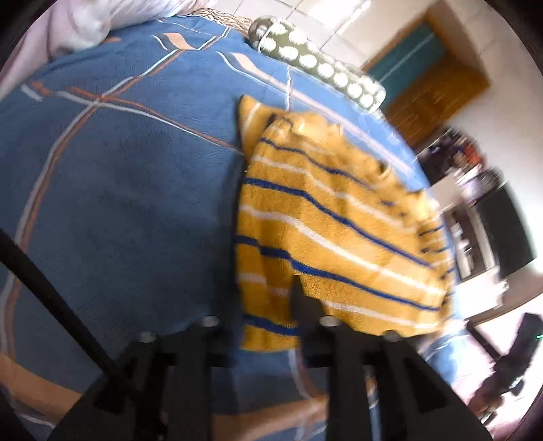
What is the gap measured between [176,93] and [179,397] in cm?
21.8

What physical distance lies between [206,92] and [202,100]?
0.020 metres

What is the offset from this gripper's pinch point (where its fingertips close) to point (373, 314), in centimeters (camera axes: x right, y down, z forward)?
(8.1, 3.2, 0.8)

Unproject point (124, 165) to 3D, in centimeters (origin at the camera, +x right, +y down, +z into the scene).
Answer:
(-9.1, -3.9, 10.3)

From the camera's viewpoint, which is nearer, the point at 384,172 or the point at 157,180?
the point at 157,180

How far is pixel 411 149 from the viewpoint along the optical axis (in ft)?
6.618

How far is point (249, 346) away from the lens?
96mm

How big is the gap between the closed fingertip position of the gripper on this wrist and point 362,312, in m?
0.073

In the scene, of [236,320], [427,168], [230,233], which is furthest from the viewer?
[427,168]

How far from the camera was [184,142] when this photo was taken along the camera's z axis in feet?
0.444

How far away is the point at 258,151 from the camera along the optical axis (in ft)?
0.456

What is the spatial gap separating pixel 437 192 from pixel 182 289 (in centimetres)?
205.7

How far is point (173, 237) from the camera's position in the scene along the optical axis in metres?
0.105

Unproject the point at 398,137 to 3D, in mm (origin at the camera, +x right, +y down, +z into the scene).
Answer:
(494, -352, 640)

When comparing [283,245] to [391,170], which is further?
[391,170]

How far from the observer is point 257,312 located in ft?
0.327

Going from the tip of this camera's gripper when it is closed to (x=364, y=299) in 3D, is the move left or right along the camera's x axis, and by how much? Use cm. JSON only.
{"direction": "right", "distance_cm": 7.0}

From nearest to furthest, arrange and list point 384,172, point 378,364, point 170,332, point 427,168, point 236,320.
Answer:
point 378,364
point 170,332
point 236,320
point 384,172
point 427,168

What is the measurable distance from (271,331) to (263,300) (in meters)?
0.017

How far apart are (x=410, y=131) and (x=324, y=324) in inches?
118.23

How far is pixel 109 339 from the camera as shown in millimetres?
65

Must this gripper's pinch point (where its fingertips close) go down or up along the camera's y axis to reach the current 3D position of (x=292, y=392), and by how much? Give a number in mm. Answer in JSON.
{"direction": "down", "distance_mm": 64}

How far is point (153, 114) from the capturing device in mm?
129

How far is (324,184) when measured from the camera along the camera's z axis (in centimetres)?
14.1

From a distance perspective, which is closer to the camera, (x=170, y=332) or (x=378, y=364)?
(x=378, y=364)

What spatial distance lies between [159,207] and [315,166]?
11.0cm

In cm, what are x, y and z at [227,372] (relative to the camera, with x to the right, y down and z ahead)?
(-2.2, 7.4, 8.8)
